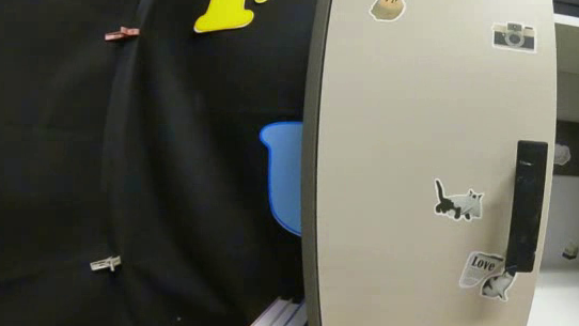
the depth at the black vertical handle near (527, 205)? 25.8 cm
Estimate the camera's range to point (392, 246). 35.0 cm
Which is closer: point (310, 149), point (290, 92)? Point (310, 149)
